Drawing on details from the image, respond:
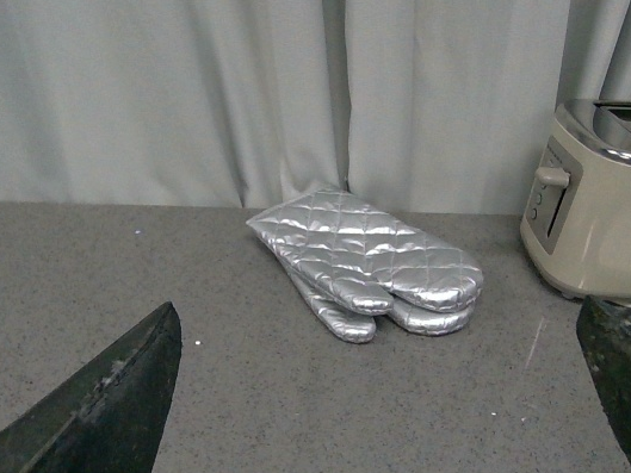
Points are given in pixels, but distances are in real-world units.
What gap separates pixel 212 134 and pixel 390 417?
0.414m

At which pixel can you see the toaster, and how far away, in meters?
(622, 201), 0.440 meters

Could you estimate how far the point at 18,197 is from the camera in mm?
697

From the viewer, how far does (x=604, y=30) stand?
52.7 centimetres

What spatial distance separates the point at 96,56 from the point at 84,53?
0.014 metres

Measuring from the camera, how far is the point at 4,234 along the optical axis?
0.633m

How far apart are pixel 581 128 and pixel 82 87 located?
58.2cm

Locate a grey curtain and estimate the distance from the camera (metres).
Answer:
[247, 53], 0.582 metres

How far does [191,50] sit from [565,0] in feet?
1.402

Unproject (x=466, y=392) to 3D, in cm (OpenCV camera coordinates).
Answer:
(13.6, 14.0, 42.5)

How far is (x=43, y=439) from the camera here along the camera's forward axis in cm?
6.4

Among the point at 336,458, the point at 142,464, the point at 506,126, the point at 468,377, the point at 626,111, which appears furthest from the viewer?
the point at 506,126

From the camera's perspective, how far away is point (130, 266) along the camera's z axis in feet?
1.888

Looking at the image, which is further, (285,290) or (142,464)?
(285,290)

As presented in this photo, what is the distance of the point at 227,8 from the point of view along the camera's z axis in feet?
1.803

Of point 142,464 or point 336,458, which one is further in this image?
point 336,458

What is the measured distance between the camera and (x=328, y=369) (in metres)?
0.447

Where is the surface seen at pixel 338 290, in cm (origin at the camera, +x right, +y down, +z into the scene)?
(2.3, 5.3, 47.4)

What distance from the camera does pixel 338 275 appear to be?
0.495 metres
